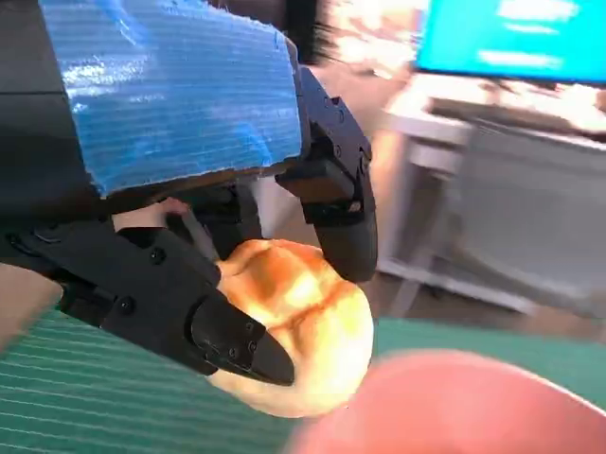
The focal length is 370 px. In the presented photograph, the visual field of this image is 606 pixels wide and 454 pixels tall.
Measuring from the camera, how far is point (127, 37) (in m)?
0.057

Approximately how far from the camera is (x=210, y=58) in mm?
67

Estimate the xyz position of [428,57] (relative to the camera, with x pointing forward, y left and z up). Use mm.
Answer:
(1115, -382, 521)

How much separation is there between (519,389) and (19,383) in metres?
0.343

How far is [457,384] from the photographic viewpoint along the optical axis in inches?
8.58

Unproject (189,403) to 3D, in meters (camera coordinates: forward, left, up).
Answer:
(0.275, 0.084, -0.130)

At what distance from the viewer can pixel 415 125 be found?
1082 millimetres

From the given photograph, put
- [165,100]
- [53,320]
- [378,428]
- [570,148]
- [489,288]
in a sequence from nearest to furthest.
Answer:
[165,100]
[378,428]
[53,320]
[570,148]
[489,288]

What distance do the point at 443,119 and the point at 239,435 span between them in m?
1.045

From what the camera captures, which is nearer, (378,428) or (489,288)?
(378,428)

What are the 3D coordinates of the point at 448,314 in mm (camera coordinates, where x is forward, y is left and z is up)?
(1524, -603, -352)

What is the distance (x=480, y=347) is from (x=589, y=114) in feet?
4.479

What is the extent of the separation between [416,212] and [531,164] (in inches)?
26.31

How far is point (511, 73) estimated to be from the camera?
110.5 centimetres

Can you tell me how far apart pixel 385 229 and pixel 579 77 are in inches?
33.05

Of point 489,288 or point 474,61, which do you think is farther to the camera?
point 489,288

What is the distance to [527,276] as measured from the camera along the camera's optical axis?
978 millimetres

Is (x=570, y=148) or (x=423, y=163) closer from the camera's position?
(x=570, y=148)

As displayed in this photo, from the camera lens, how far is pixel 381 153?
11.149ft

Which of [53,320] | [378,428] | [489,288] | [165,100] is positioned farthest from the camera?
[489,288]

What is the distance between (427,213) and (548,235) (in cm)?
60.0

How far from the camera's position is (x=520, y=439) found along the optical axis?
0.696ft

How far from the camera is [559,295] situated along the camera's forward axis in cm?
95.0
